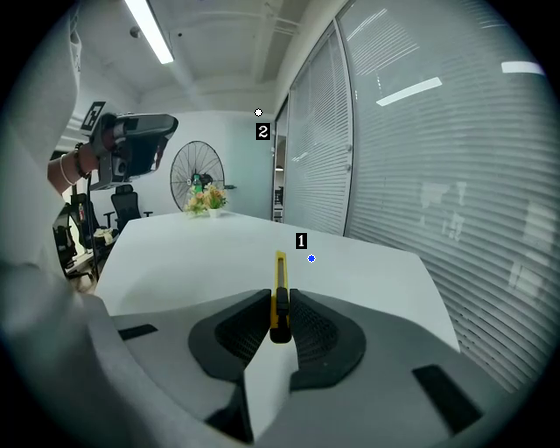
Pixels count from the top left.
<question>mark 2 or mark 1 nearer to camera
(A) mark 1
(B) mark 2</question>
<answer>(A)</answer>
